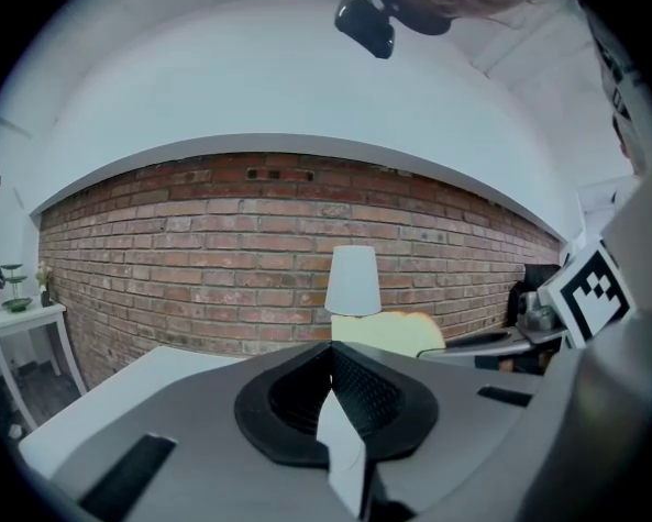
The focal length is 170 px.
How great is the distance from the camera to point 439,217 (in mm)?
586

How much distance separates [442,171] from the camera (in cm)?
47.4

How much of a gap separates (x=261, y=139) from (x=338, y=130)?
212 millimetres

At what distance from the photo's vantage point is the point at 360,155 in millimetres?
464

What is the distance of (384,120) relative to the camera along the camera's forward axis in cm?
40.5

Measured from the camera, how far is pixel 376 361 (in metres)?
0.077

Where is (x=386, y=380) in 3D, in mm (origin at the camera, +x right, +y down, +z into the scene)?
(26, 51, 59)

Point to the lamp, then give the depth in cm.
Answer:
[353,280], 39.7 cm

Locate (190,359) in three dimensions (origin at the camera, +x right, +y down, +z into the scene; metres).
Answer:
(-0.443, 0.316, 0.404)

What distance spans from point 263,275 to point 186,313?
31.1 cm

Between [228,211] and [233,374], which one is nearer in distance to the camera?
[233,374]

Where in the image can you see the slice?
(389,331)

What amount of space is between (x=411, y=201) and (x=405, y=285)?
317mm

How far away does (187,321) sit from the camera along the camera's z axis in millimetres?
453

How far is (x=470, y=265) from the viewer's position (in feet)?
2.005

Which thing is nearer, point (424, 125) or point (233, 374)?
point (233, 374)

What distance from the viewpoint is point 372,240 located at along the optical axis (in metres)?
0.545

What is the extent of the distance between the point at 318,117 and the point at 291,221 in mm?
316

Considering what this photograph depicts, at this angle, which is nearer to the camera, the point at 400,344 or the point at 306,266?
the point at 400,344
